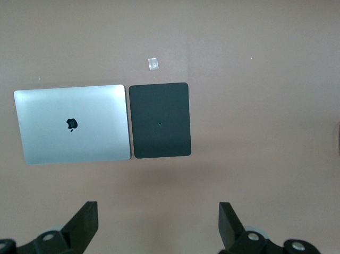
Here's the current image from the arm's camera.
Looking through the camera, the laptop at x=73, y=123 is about 57.0 centimetres away.
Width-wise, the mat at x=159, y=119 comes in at 16.0 centimetres.
